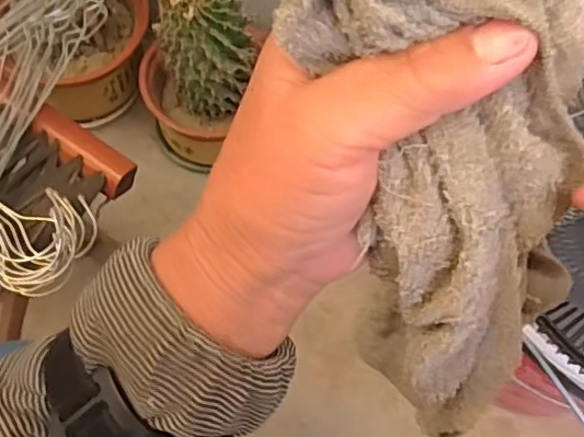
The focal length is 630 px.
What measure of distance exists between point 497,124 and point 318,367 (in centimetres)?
61.2

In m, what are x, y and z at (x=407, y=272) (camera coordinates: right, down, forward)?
(0.035, 0.017, 0.207)

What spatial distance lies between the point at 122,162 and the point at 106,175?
2.0 centimetres

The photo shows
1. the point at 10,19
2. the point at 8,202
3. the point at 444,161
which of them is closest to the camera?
the point at 444,161

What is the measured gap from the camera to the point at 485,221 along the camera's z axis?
194mm

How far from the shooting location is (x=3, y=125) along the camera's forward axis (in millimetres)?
519

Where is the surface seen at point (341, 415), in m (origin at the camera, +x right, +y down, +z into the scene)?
(0.053, 0.233, 0.756)

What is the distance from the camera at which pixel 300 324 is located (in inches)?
30.24

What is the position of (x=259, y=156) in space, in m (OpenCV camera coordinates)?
(-0.011, -0.019, 0.191)

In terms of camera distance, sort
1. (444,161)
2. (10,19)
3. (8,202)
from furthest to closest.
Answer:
(10,19) > (8,202) > (444,161)

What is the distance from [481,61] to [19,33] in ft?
1.598

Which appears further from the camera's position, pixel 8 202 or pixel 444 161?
pixel 8 202

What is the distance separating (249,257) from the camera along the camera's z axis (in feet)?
0.672

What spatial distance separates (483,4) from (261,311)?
0.118 m

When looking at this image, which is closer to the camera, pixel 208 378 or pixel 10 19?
pixel 208 378

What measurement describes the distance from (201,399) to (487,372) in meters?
0.115

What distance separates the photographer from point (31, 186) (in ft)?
1.653

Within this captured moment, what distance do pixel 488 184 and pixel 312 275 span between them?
0.065m

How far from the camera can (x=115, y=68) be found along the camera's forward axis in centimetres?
82.0

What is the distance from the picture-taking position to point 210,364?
20.8cm

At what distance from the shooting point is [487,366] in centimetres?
25.4

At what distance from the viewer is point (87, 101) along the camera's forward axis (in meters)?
0.809
